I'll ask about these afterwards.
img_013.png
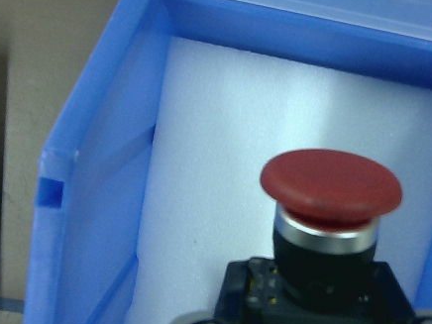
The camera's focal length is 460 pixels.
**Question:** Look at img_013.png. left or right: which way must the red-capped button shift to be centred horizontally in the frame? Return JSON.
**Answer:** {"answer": "left"}

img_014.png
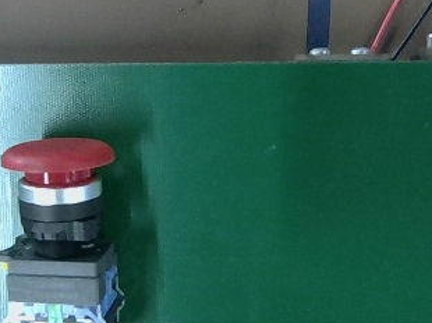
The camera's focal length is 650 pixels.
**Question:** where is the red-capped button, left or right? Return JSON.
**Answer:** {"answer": "left"}

